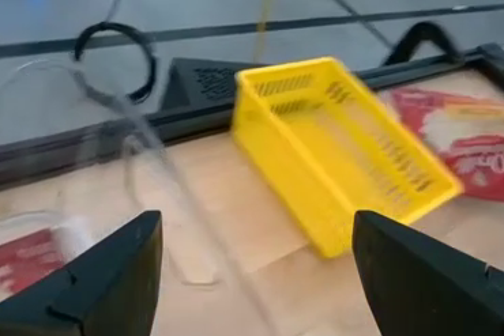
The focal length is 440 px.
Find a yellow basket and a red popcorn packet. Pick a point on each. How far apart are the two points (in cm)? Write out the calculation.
Yellow basket: at (343, 162), depth ≈ 37.8 cm
Red popcorn packet: at (489, 136), depth ≈ 39.6 cm
Offset in the image plane ≈ 14.0 cm
Depth offset = 39.6 - 37.8 = 1.8 cm
Total distance = √(offset in the image plane² + depth offset²) = √(14.0² + 1.8²) = 14.1 cm
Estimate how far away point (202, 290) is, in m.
0.263
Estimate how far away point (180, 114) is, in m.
0.334
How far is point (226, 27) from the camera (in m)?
2.094
